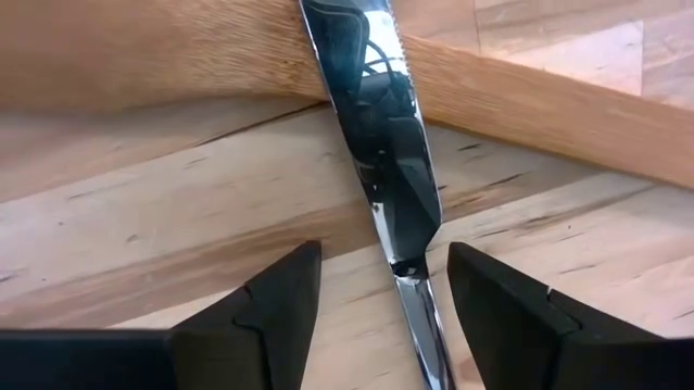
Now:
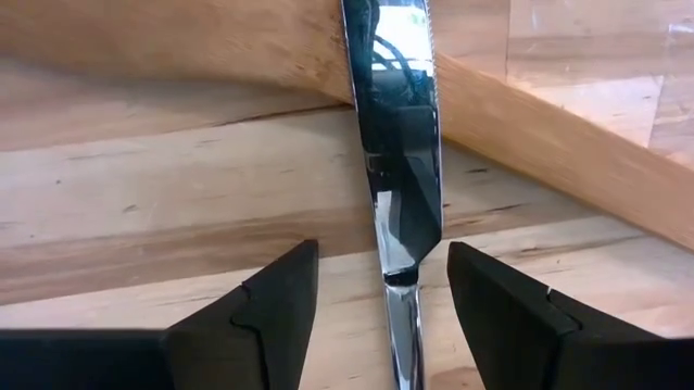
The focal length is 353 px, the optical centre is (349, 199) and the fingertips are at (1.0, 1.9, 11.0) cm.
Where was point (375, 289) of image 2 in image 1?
[386, 282]
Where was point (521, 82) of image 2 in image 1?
[497, 50]
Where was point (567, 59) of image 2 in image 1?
[540, 20]
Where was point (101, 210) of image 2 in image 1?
[105, 244]
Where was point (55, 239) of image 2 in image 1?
[67, 279]
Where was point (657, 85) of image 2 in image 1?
[638, 30]
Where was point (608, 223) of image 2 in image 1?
[614, 179]
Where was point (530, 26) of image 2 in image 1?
out of view
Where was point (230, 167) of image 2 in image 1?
[221, 183]
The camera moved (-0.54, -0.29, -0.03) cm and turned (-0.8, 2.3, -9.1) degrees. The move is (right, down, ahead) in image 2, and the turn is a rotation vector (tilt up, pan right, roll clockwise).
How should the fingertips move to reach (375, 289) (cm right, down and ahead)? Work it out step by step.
In image 1: (386, 282)
Lens distortion: small
Without the rotation = (386, 282) rotated by (0.8, -2.3, 9.1) degrees = (359, 280)
Parallax in x = 359 - 375 = -16 px
Pixels from centre = 359 - 349 = 10 px
Depth = (focal length · move right - pixels from centre · move ahead) / parallax = (353 · (-0.54) - 10 · (-0.03)) / (-16) = (-190.62 - (-0.3)) / (-16) = -190.32 / (-16) = 11.9 cm
Right of the camera = (x - centre x) · depth / focal length = (375 - 349) · 11.9 / 353 = 0.9 cm
Down from the camera = (y - centre y) · depth / focal length = (289 - 199) · 11.9 / 353 = 3.0 cm
From the fingertips = (right, down, depth) - fingertips = (0.9, 3.0, 11.9) - (1.0, 1.9, 11.0) = (-0.1, 1.1, 0.9) cm
Would the fingertips close on that exact spot? maybe
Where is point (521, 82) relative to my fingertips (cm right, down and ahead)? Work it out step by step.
In image 1: (497, 50)
Lens distortion: small
Without the rotation = (497, 50) rotated by (0.8, -2.3, 9.1) degrees = (503, 71)
Parallax in x = 503 - 521 = -18 px
Pixels from centre = 503 - 349 = 154 px
Depth = (focal length · move right - pixels from centre · move ahead) / parallax = (353 · (-0.54) - 154 · (-0.03)) / (-18) = (-190.62 - (-4.62)) / (-18) = -186 / (-18) = 10.3 cm
Right of the camera = (x - centre x) · depth / focal length = (521 - 349) · 10.3 / 353 = 5.0 cm
Down from the camera = (y - centre y) · depth / focal length = (82 - 199) · 10.3 / 353 = -3.4 cm
From the fingertips = (right, down, depth) - fingertips = (5.0, -3.4, 10.3) - (1.0, 1.9, 11.0) = (4.0, -5.3, -0.7) cm
Would the fingertips close on that exact spot? no
